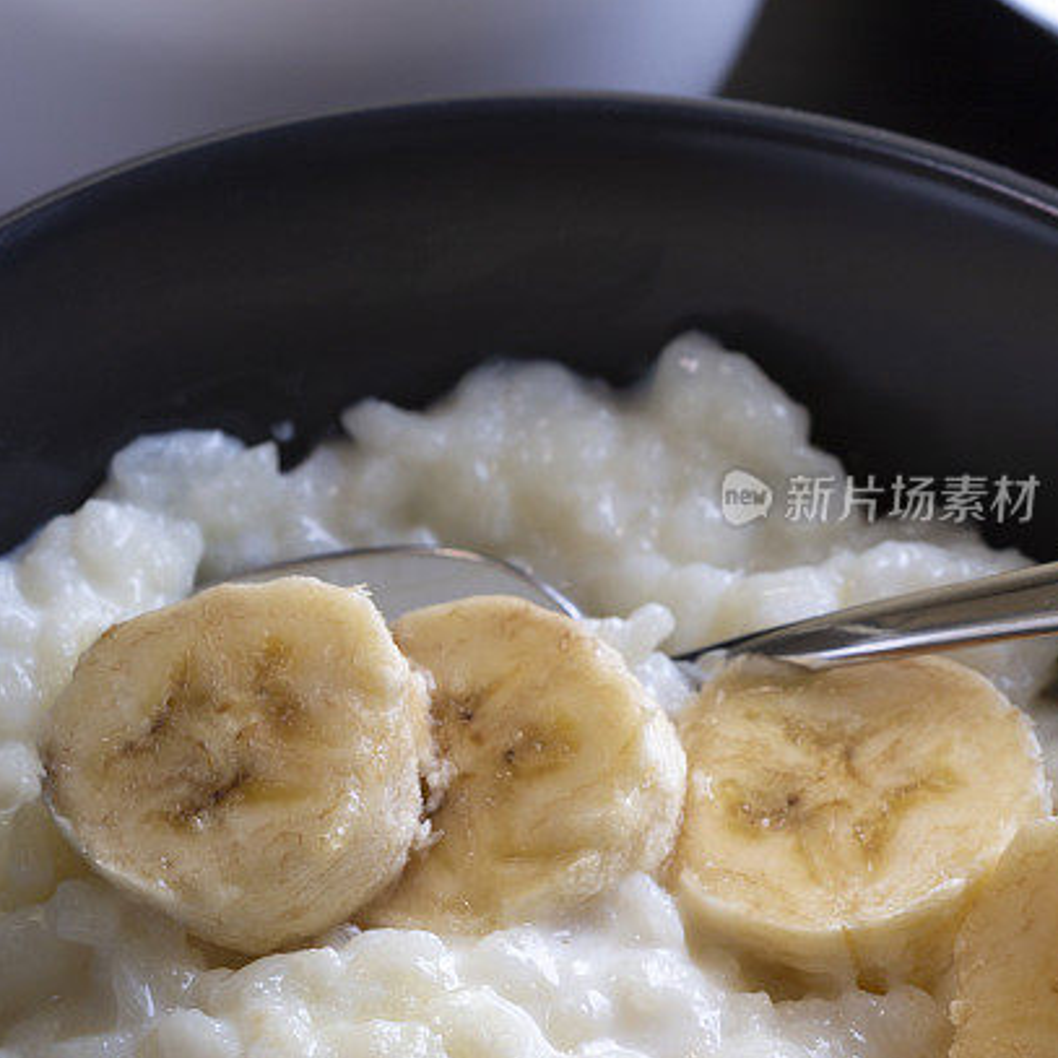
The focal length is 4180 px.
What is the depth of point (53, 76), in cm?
35.3
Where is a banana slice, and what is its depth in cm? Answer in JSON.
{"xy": [245, 760], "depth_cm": 31.9}
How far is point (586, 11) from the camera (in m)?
0.356
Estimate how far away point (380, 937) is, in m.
0.313
